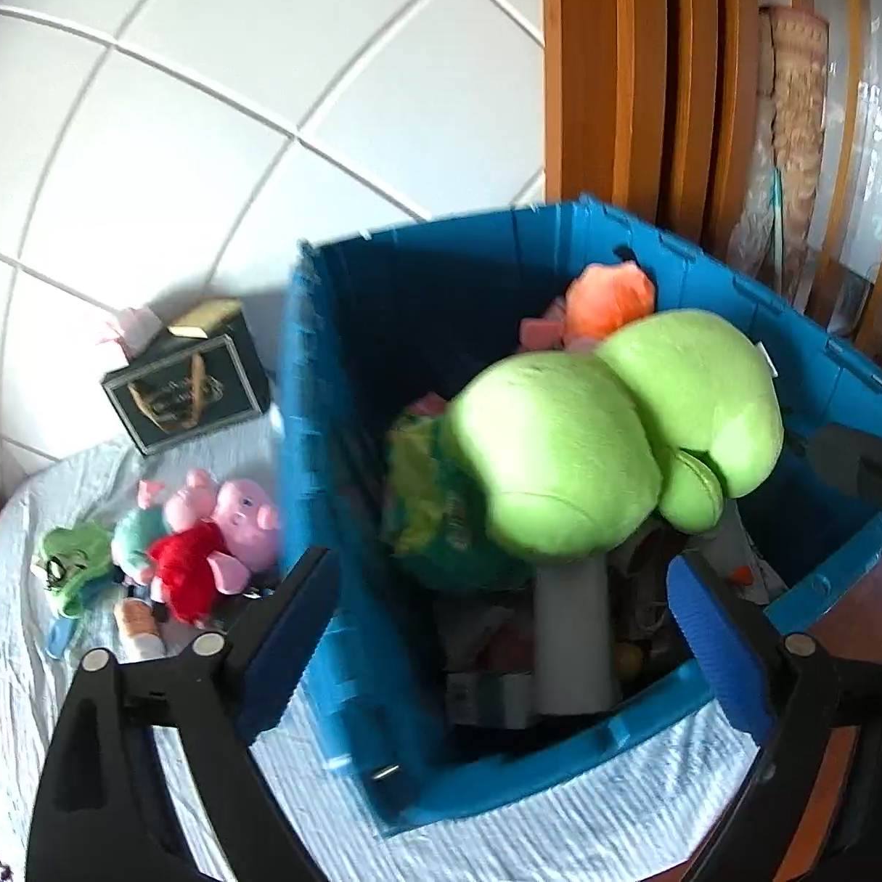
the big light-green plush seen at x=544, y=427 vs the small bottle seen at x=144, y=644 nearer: The big light-green plush
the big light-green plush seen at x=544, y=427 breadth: 94 millimetres
